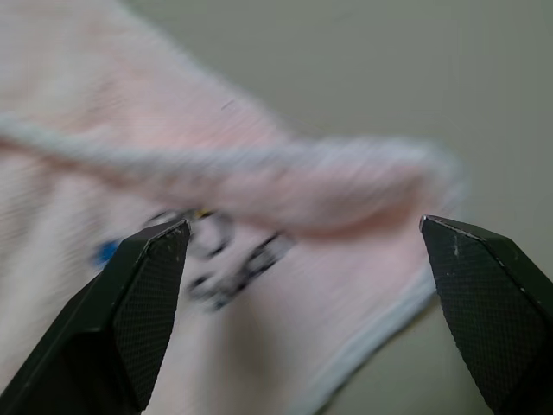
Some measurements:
From this vantage point, how far off is the surface at (263, 229)?
(A) 8.6 centimetres
(B) 13.2 centimetres
Answer:
(B)
What's the distance to the surface at (203, 201) from the camera position?
(A) 51.8 centimetres
(B) 26.4 centimetres
(C) 13.4 centimetres
(D) 101.7 centimetres
Answer:
(C)
Which is the closer of the two, the surface at (143, 166) or the surface at (165, 255)?
(A) the surface at (165, 255)
(B) the surface at (143, 166)
Answer:
(A)
